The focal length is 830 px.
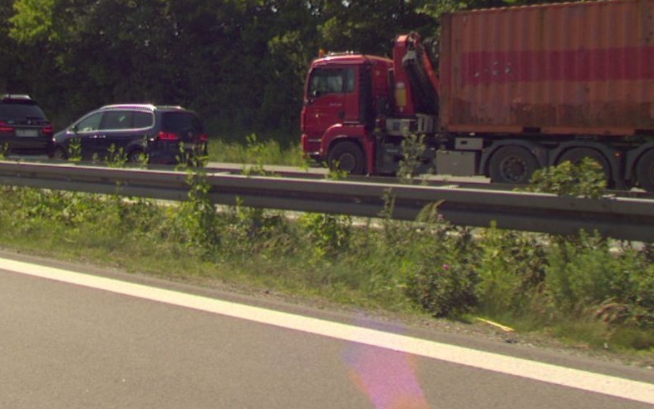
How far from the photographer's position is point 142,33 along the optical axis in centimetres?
3691

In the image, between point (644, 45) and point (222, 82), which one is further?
point (222, 82)

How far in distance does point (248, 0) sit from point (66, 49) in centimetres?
1687

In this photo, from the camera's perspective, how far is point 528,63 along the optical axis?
58.1 feet

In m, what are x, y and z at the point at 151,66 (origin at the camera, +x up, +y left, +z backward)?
(6.56, 8.64, -39.90)

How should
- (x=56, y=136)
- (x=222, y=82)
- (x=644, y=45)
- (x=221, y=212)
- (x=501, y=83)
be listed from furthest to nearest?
(x=222, y=82), (x=501, y=83), (x=644, y=45), (x=56, y=136), (x=221, y=212)

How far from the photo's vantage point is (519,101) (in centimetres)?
1894

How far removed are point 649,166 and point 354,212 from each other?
447 inches

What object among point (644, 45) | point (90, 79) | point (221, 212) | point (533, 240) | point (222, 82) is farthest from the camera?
point (90, 79)

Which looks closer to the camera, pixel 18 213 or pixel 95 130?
pixel 18 213

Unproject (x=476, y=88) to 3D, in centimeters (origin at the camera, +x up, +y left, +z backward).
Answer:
(249, -323, -1885)

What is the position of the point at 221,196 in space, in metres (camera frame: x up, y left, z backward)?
(0.07, 1.08, -8.46)

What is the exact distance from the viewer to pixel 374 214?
7561 mm

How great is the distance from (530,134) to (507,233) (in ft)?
37.2

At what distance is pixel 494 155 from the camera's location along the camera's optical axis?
1824cm

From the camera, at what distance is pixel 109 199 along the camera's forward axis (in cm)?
1036

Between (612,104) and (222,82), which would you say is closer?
(612,104)

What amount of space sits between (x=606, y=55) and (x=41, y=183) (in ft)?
37.9

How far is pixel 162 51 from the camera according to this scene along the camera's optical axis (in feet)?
121

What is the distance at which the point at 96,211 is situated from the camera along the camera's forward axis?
9935 millimetres

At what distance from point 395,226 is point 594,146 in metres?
9.56

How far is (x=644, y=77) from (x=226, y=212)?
34.9 feet

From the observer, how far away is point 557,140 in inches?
694
